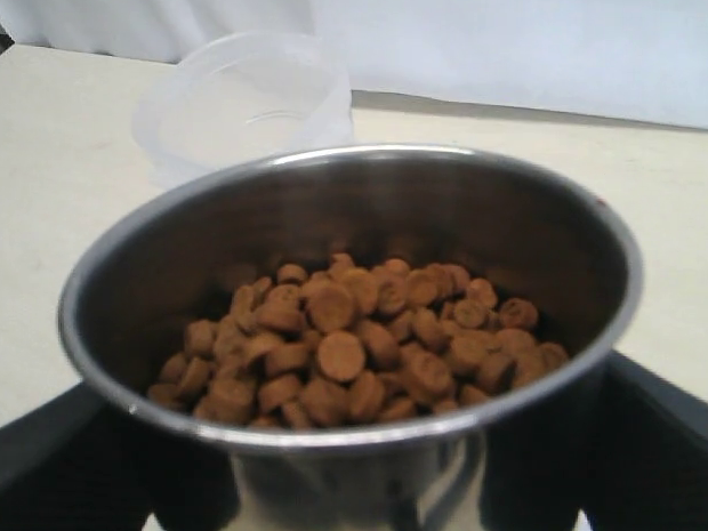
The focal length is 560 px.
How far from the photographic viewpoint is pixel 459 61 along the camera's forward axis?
42.4 cm

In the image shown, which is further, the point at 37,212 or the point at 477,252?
the point at 37,212

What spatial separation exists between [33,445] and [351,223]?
0.264 ft

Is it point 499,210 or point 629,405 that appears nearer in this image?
point 629,405

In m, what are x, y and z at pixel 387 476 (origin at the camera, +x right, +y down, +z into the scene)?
(0.004, 0.024, 0.065)

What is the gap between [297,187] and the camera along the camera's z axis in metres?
0.130

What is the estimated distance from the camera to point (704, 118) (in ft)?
1.293

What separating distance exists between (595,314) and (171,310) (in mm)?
83

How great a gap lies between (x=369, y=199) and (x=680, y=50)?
1.087 ft

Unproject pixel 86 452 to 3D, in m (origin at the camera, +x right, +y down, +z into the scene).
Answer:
(-0.037, 0.026, 0.079)

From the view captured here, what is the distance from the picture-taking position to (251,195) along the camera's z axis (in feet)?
0.417

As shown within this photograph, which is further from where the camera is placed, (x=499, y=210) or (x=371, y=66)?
(x=371, y=66)

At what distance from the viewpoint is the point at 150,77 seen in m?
0.598

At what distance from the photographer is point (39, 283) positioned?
1.404ft

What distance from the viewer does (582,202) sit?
106 millimetres

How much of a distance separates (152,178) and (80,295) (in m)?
0.418

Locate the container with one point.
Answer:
(248, 97)

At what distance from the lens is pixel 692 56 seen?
0.362m
